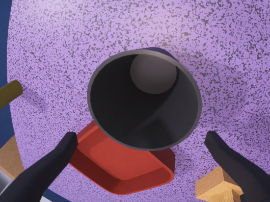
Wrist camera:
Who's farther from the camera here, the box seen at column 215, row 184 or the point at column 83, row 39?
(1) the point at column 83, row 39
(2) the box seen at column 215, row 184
(2)
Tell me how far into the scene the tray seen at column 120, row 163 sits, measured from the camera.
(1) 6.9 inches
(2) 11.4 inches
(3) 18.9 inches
(2)
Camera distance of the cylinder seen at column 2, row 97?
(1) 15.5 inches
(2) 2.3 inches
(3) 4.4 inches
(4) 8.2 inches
(4)
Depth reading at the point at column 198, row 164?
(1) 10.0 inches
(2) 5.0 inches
(1)
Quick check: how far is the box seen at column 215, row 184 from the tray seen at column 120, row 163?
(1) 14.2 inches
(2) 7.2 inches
(2)
